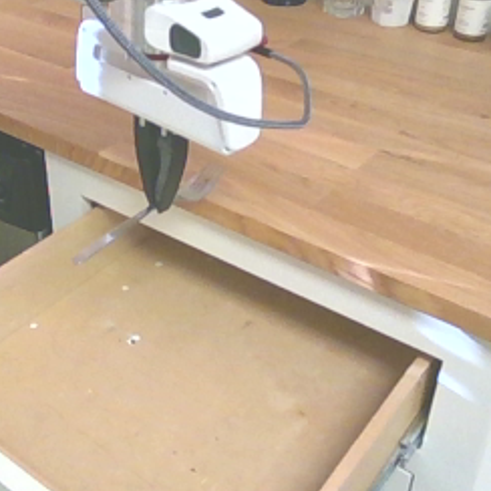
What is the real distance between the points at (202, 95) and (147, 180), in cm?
13.2
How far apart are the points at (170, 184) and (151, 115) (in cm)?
7.5
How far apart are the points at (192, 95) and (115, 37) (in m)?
0.079
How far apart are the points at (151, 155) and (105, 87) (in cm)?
7.6
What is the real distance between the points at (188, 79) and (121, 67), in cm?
8.6
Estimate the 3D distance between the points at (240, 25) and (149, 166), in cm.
16.9
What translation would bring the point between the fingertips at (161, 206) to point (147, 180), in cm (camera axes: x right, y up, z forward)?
-1.3, 2.5, -1.8
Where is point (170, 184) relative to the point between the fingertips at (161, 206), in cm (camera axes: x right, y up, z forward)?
0.7, 2.1, -2.8
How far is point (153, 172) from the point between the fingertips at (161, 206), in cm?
4.2
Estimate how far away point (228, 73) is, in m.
0.607
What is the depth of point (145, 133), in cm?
71.2
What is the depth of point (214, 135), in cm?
63.4
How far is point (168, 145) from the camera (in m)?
0.695
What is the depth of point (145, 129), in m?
0.710
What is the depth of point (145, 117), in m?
0.693
